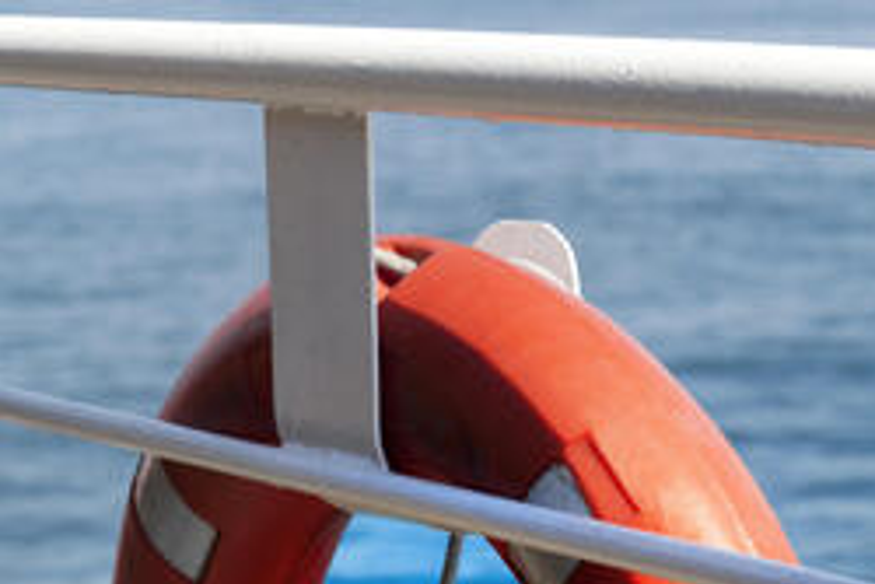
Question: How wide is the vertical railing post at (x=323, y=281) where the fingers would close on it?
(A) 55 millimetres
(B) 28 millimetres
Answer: (A)

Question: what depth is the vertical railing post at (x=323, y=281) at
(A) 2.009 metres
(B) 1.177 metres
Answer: (A)

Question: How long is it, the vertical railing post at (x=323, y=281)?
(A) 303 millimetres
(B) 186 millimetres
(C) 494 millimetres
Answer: (B)

